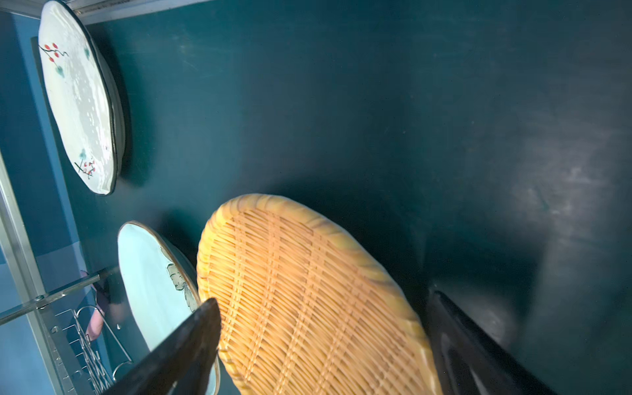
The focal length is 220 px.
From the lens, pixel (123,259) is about 288 mm away.
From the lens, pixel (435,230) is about 102 mm away.
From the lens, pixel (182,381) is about 78 mm away.
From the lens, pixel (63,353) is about 296 mm away.
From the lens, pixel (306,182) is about 134 mm away.
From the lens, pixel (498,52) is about 80 mm away.
